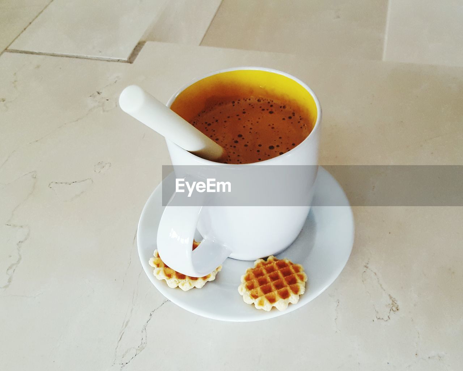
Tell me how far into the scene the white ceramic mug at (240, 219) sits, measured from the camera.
0.294 m
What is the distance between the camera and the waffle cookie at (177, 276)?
0.311 m
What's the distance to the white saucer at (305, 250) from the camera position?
0.330 m
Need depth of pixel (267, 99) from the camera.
0.340 m
